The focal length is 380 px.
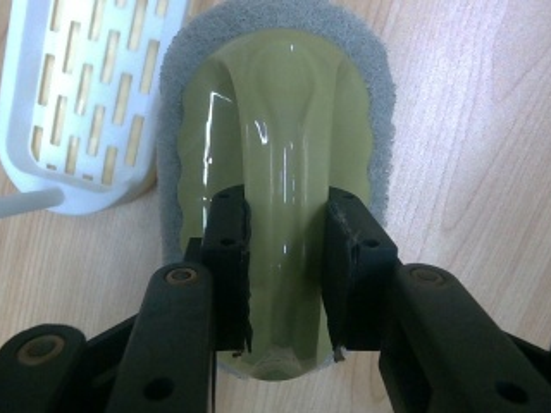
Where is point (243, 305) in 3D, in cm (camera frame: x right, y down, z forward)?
(-0.7, 2.1, 7.9)

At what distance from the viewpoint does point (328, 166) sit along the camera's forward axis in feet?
0.320

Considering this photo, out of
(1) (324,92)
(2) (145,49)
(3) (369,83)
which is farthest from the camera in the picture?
(2) (145,49)

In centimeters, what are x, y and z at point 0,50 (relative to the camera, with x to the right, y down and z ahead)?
(-13.0, -7.4, 16.7)

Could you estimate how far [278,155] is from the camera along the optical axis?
0.094 m

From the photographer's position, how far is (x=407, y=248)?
0.174 meters

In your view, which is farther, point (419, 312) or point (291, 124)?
point (291, 124)

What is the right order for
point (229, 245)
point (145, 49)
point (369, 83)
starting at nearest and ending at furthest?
point (229, 245) < point (369, 83) < point (145, 49)

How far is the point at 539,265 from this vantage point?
173 mm

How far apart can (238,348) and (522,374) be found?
0.166 ft

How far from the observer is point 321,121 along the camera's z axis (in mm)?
97

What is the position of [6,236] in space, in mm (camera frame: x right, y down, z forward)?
(-139, 16, 182)

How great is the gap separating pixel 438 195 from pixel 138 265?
0.144m

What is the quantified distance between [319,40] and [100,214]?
134 mm

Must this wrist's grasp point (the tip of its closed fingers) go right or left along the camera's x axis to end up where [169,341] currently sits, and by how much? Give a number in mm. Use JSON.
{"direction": "left", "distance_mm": 17}

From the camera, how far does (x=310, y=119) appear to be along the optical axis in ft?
0.314

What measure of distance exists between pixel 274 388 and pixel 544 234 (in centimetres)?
14.2

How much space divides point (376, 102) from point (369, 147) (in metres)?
0.019

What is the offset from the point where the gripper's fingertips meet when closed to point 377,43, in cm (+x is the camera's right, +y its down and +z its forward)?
(3.2, -6.0, 1.0)

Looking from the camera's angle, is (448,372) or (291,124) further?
(291,124)

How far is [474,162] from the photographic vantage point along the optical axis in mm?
167

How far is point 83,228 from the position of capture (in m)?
0.180

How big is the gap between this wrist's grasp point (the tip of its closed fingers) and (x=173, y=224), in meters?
0.047

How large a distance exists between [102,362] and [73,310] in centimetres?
14.8

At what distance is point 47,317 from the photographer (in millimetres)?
189

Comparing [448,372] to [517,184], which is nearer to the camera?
[448,372]

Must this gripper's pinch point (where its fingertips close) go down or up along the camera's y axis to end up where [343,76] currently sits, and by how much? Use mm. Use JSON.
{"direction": "up", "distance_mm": 45}
